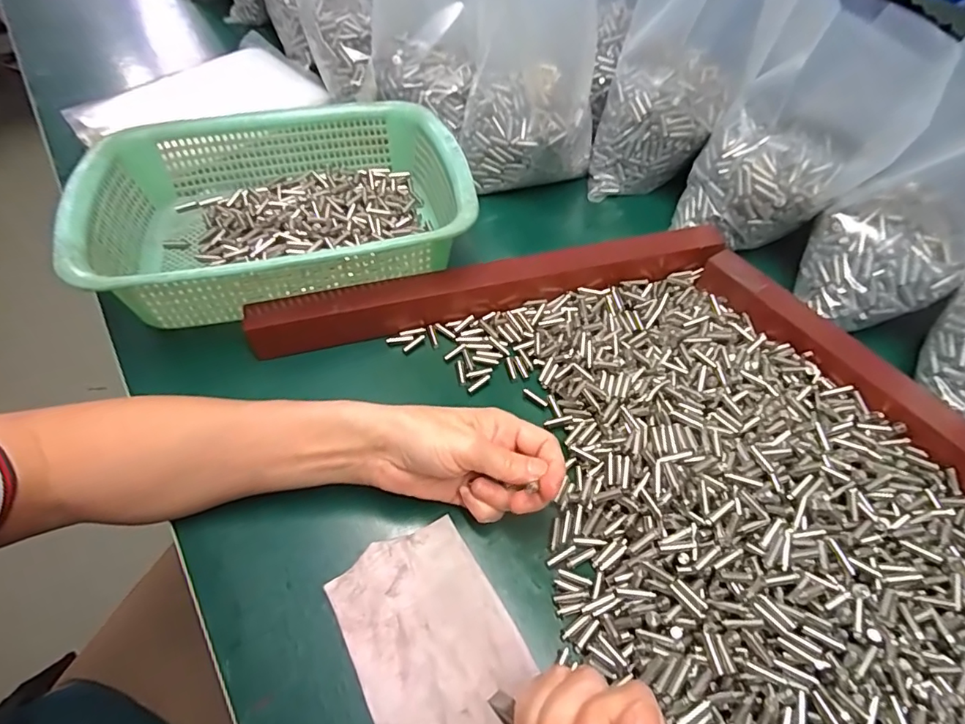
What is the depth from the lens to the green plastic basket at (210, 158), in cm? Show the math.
Edges: (52, 241), (475, 188)
Actual span across the view ≈ 37.4 cm
Span in pixels = √((475 - 52)² + (241 - 188)²) = 426 px
Focal length ≈ 510 px
Distance = focal length · actual span / span in pixels = 510 · 37.4 / 426 = 44.8 cm
